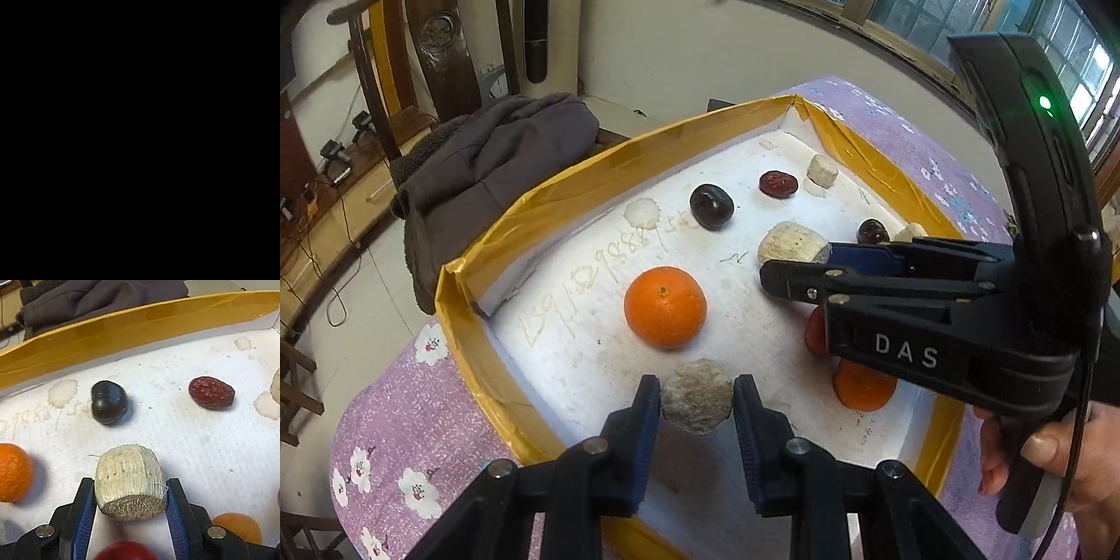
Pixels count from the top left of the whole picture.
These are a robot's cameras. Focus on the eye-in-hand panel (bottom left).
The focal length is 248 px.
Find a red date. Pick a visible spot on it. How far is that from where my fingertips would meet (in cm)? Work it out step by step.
Where the fingertips would meet: pixel (129, 489), depth ≈ 12.9 cm
Red date: pixel (211, 393), depth ≈ 14.4 cm
Ahead = object depth − fingertip depth = 14.4 − 12.9 = 1.5 cm
Right of the fingertips ≈ 4.9 cm
Down from the fingertips ≈ -5.3 cm
Total distance = √(ahead² + right² + down²) = √(1.5² + 4.9² + (-5.3)²) = 7.4 cm
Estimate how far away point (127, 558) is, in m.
0.097
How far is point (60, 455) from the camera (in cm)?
15.0
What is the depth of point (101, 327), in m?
0.150
